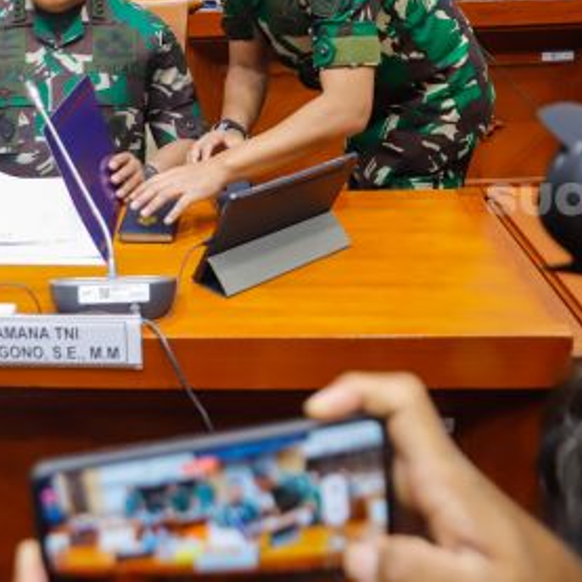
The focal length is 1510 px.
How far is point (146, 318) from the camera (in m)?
2.136
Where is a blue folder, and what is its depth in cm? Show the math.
Pixel: (85, 158)
Endpoints: (74, 87), (106, 259)
Size in the image = sqrt((106 - 74)**2 + (259 - 87)**2) = 175 px
Actual size ~ 26.2 cm
Distance = focal length * actual size / size in the image = 1510 * 26.2 / 175 = 226.1 cm
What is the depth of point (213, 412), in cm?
219.2
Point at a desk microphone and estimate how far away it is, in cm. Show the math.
Pixel: (112, 284)
Endpoints: (26, 82), (129, 312)
Size in the image = sqrt((129 - 26)**2 + (312 - 82)**2) = 252 px
Actual size ~ 35.5 cm
Distance = focal length * actual size / size in the image = 1510 * 35.5 / 252 = 212.7 cm
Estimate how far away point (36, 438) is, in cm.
224.1
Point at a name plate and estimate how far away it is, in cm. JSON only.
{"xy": [19, 341], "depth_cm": 208.4}
